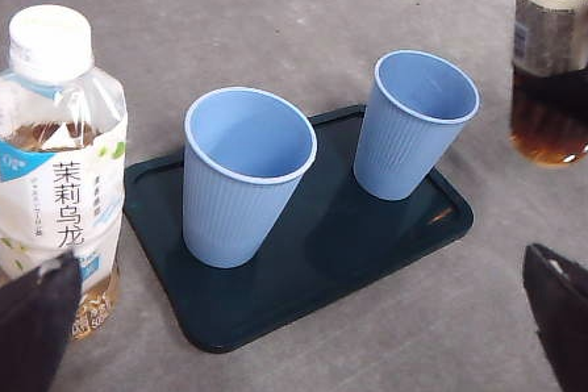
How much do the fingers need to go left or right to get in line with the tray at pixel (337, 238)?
right: 0.025 metres
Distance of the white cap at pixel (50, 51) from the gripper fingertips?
0.163 metres
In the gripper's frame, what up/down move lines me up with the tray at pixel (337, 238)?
down: 0.179 metres
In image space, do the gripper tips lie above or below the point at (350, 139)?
below
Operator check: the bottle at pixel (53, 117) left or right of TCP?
left
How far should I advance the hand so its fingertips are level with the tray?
0.302 metres
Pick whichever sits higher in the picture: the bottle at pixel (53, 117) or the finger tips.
the bottle at pixel (53, 117)
